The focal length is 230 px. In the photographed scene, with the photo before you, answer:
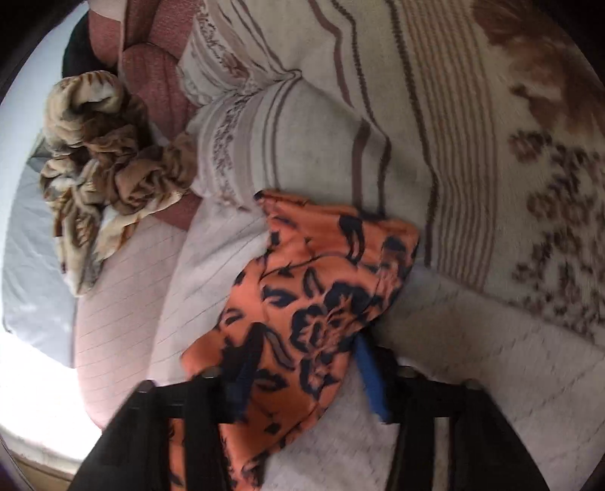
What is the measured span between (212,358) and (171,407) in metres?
0.058

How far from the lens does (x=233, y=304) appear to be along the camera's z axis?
0.129m

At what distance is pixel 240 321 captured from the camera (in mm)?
123

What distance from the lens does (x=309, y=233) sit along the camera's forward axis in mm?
113

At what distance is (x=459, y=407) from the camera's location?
54mm

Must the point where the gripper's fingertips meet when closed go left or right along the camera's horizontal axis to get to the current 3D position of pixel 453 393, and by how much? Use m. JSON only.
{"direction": "right", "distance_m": 0.050}

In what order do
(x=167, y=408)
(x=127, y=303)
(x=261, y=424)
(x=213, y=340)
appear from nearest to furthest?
1. (x=167, y=408)
2. (x=261, y=424)
3. (x=213, y=340)
4. (x=127, y=303)

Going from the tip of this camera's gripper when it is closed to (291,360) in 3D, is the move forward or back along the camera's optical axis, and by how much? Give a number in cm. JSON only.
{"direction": "back", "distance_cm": 2.7}

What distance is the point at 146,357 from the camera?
13.06 inches

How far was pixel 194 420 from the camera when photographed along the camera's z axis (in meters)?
0.051

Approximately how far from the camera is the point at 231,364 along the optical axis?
0.265ft

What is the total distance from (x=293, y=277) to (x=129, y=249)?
41.4 centimetres

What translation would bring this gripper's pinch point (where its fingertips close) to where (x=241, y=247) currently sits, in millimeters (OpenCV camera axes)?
(-51, -50, 44)

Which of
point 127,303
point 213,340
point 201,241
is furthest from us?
point 127,303

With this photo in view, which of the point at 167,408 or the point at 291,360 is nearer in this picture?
the point at 167,408

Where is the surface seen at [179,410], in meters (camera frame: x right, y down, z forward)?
(-0.046, 0.052, 0.063)

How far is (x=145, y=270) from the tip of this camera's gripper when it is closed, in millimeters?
401

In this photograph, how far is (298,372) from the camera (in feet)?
0.330

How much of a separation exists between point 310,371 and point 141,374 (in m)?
0.468

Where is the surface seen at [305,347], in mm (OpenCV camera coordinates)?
(0, 37, 102)

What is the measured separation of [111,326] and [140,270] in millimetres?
149

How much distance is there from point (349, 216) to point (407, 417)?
85mm

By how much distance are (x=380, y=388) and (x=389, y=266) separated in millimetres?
51

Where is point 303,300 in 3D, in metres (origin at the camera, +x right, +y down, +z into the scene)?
(-0.001, 0.016, 0.102)

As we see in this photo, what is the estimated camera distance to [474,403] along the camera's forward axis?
0.170 ft

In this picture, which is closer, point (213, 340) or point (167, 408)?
point (167, 408)

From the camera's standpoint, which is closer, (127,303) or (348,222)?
(348,222)
